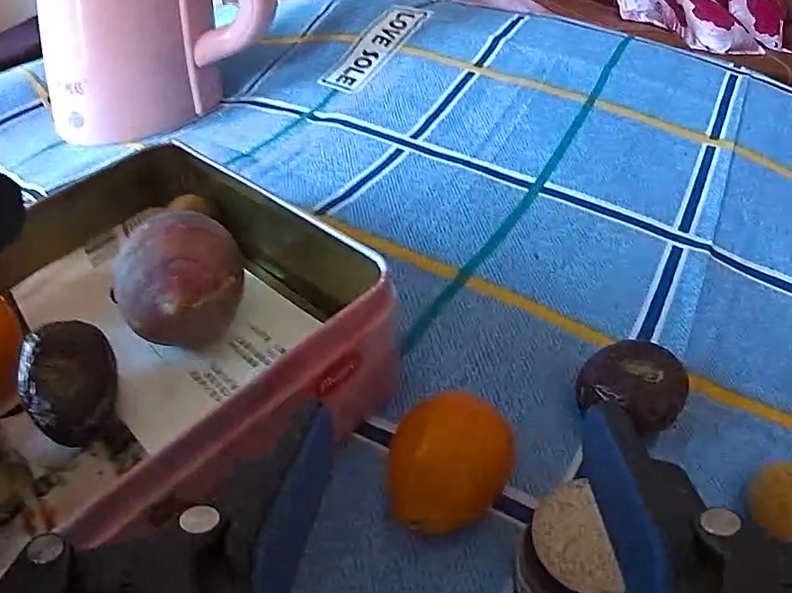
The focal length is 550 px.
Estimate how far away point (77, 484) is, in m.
0.138
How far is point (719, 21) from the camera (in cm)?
207.9
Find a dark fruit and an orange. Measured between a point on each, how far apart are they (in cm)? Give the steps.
Dark fruit: pixel (634, 384), depth ≈ 16.6 cm
Orange: pixel (449, 460), depth ≈ 13.7 cm
Difference in the image plane ≈ 6.0 cm
Depth difference = 16.6 - 13.7 = 2.9 cm
Straight-line distance = √(difference in the image plane² + depth difference²) = √(6.0² + 2.9²) = 6.7 cm
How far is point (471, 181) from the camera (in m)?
0.282
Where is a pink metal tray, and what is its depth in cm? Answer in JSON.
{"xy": [351, 370], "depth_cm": 15.4}
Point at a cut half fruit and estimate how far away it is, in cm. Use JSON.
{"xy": [571, 554], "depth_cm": 11.5}
